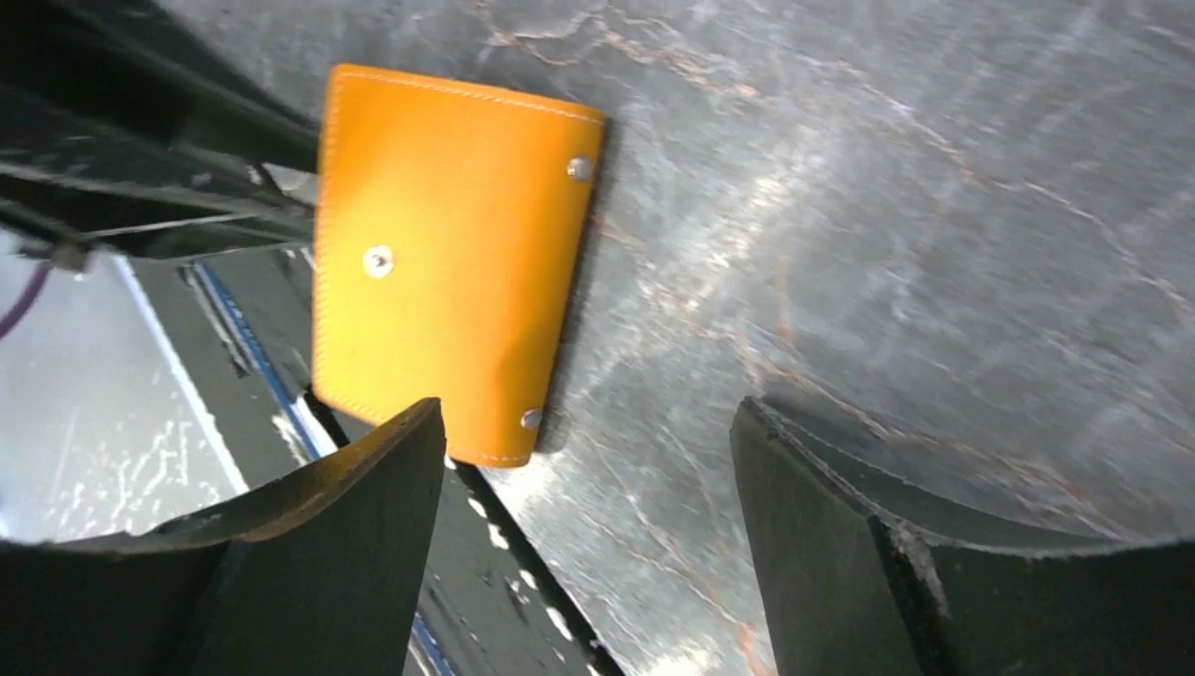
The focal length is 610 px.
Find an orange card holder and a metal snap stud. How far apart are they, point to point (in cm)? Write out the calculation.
Orange card holder: at (458, 161), depth: about 16.5 cm
Metal snap stud: at (379, 257), depth: about 17.8 cm
Offset across the image: about 3.5 cm
Depth offset = 17.8 - 16.5 = 1.3 cm
Distance = sqrt(offset across the image^2 + depth offset^2) = sqrt(3.5^2 + 1.3^2) = 3.7 cm
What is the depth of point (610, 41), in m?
0.165
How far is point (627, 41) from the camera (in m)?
0.162
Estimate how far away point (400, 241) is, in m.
0.174
